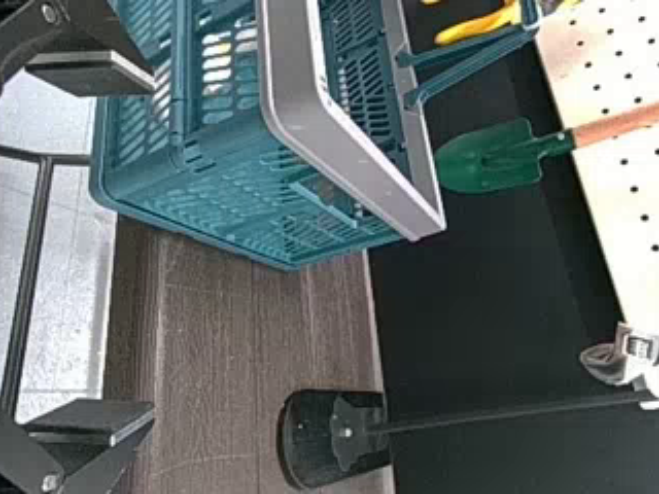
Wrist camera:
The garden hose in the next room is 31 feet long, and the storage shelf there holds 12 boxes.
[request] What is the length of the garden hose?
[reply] 31 feet
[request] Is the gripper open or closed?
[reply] It is open.
[request] From where the camera is, is the basket seen at 351,149 the more distant one compared to point 651,68? Write 1 for yes and 0 for no.
[reply] 0
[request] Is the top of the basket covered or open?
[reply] It's open.
[request] Tell me the distance from the camera to point 305,334.
[reply] 43.4 cm.
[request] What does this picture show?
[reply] A view past a gripper's black jaws of a teal plastic basket with a grey rim on a brown wood-look surface, with a green trowel, a black round-ended object and a white pegboard nearby.
